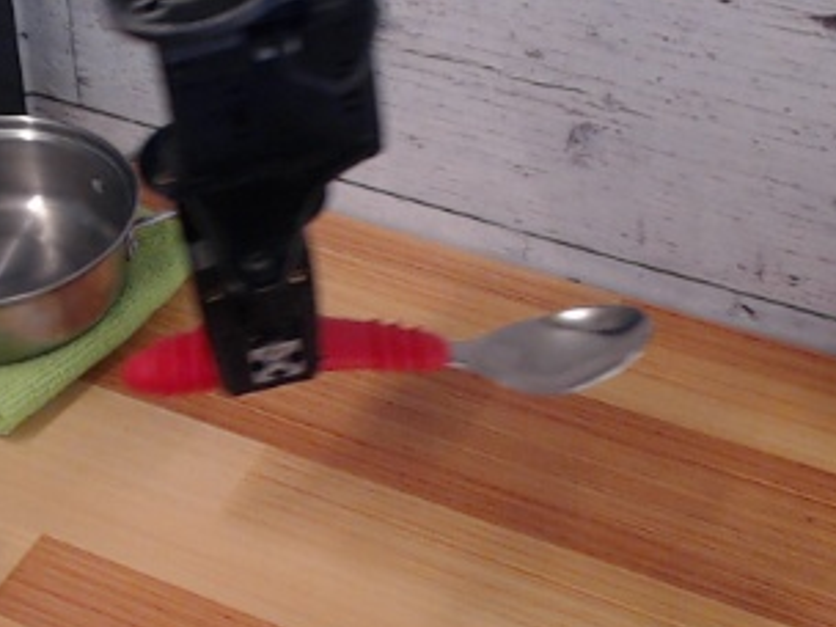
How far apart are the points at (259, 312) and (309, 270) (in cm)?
1.9
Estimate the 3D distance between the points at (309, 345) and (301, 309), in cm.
2.1
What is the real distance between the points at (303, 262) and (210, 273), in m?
0.022
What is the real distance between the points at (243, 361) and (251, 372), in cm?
0.5
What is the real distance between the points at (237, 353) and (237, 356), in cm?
0.1
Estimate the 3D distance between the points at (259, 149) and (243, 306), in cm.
3.7
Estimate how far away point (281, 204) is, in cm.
37.0
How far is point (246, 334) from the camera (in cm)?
40.8
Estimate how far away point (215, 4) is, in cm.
34.4
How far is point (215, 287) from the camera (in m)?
0.383
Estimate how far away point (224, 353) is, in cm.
40.2
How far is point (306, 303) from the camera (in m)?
0.393
